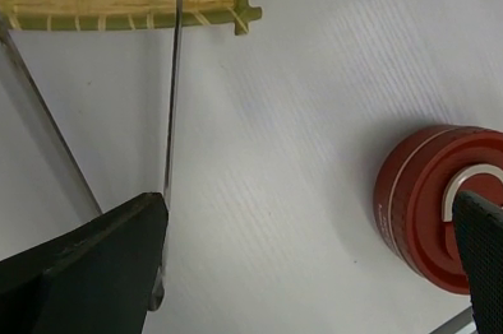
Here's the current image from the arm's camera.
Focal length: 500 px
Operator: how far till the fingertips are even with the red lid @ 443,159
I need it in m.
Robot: About 0.125 metres.
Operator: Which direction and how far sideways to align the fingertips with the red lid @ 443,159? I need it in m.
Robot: 0.093 metres to the right.
